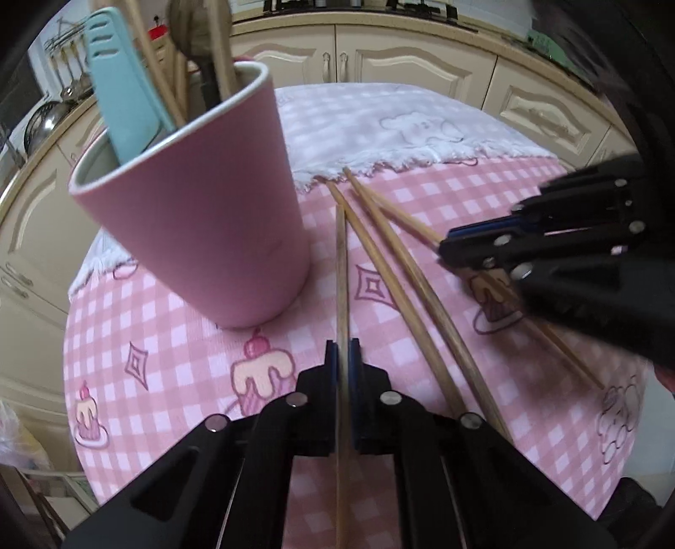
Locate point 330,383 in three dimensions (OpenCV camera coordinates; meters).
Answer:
(-0.003, 0.036, 0.087)

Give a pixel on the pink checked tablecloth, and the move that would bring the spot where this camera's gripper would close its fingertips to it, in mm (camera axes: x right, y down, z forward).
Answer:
(394, 350), offset (28, 0, -1)

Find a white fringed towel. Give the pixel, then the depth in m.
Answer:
(380,127), 0.214 m

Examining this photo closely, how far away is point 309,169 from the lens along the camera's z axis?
0.183 metres

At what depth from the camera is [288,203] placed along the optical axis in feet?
0.322

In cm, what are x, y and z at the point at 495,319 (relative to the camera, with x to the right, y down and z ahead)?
(9.3, 2.2, 13.5)

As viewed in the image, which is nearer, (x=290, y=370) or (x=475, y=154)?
(x=290, y=370)

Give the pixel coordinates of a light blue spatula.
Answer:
(122, 97)

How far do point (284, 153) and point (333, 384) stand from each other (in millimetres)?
85

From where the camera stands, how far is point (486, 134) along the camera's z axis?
217 mm

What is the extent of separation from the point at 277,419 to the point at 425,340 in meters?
0.089

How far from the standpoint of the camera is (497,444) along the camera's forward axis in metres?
0.052

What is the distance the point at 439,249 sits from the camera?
0.140 m

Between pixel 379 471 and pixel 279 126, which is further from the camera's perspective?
pixel 379 471

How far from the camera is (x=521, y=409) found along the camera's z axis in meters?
0.110

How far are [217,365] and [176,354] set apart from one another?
3.0 cm

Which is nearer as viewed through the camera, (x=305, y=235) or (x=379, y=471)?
(x=379, y=471)

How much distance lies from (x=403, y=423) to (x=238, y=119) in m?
0.093

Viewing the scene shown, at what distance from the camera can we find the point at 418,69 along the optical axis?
47.3 centimetres

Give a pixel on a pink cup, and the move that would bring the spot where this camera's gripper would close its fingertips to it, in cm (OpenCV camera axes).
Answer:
(203, 220), offset (-3.9, -5.3, -6.5)

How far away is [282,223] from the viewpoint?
0.098 m
